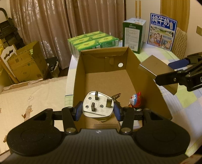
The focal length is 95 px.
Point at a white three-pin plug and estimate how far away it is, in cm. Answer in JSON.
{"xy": [97, 107], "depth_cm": 14.0}
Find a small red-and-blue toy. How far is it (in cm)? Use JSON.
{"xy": [135, 100], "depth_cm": 27.2}
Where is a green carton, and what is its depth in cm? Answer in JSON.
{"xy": [133, 34], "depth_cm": 50.0}
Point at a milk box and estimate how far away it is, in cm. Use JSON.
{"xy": [162, 31], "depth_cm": 54.0}
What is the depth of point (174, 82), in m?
0.108
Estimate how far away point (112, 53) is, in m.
0.391
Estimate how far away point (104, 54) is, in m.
0.394
